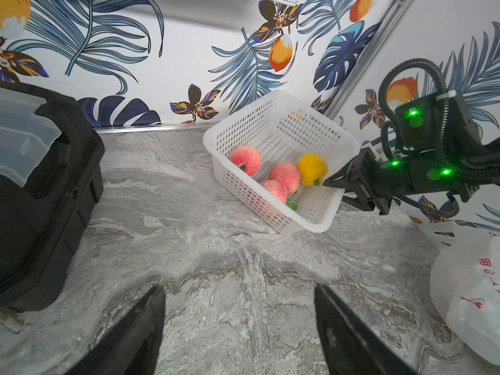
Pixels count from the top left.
What is the lateral distance, with direction, from the gripper tips to the bag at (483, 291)? Report lengths in meters.
0.371 right
Does the pink peach at (284, 172) appear on the left or right relative to the tool tip?
right
How far does the hand have to reach forward to get level with the pink peach at (284, 172)? Report lengths in meters.
0.382
